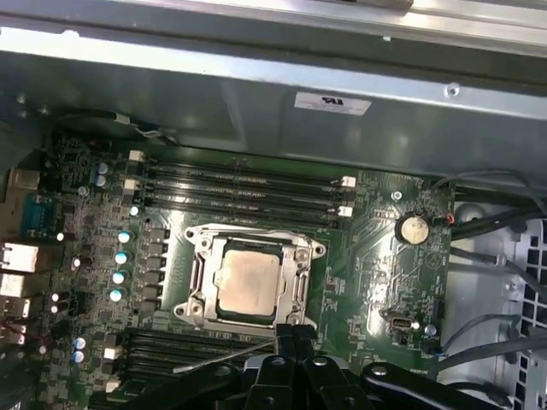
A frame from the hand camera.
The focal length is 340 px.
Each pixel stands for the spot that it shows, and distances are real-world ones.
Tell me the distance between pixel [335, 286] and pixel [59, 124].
The distance from pixel [335, 286] to pixel [59, 124] is 21.3 cm.
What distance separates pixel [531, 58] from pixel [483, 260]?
distance from pixel [531, 58] to pixel [483, 260] is roughly 20.5 cm
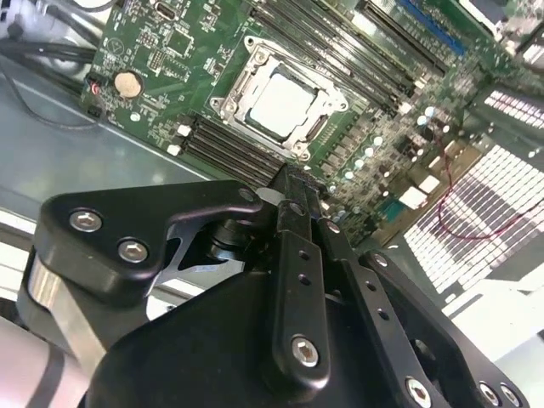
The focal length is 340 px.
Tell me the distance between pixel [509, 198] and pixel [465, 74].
The distance from pixel [509, 198] to pixel [465, 74] is 11.4 cm.
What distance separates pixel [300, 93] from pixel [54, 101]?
distance from pixel [300, 93] to pixel [54, 101] is roughly 20.1 cm
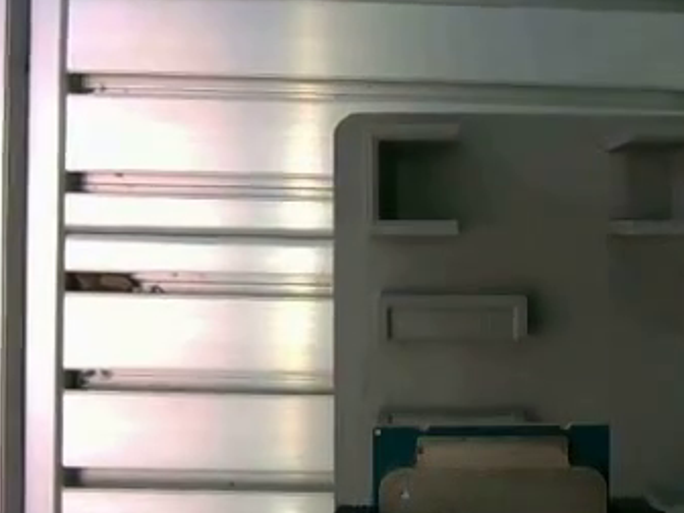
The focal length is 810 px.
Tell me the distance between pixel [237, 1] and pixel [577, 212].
The distance from pixel [237, 1] to pixel [577, 212] is 16.0 cm.
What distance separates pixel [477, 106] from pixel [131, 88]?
distance from pixel [477, 106] to pixel [131, 88] is roughly 14.0 cm
